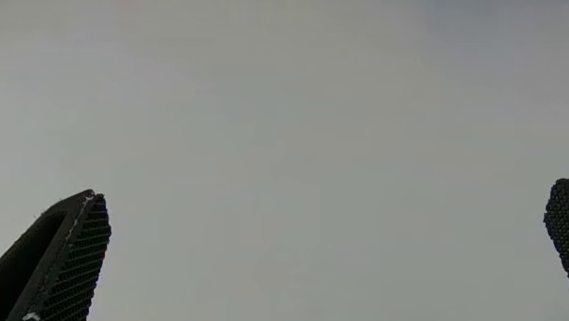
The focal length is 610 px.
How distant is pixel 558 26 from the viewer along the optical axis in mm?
460

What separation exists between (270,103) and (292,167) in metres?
0.07

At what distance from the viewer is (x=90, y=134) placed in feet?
1.18

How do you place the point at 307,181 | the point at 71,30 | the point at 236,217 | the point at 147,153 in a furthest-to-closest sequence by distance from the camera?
the point at 71,30
the point at 147,153
the point at 307,181
the point at 236,217

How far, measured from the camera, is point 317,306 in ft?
0.84

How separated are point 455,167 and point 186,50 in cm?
21.0

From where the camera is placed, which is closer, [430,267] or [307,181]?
[430,267]

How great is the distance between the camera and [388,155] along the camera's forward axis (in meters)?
0.34

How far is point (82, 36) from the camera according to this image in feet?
1.49

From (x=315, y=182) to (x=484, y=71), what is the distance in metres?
0.16

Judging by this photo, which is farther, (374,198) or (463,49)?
(463,49)

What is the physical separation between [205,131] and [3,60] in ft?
0.57

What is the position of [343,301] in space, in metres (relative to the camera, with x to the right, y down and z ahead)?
(0.026, 0.062, 0.259)

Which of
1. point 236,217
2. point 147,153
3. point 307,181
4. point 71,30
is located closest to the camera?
point 236,217

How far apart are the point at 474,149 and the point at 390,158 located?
0.163 feet

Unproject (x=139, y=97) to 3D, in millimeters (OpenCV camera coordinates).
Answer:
(-92, -39, 390)

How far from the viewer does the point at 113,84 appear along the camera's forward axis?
403mm

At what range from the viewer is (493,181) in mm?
322

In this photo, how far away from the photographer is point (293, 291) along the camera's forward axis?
0.866 feet

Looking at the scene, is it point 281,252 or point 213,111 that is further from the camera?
point 213,111

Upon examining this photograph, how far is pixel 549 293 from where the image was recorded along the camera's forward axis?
26.2cm

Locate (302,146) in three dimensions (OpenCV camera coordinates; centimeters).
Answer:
(1.0, -0.7, 34.8)

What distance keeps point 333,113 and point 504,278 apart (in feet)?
0.49
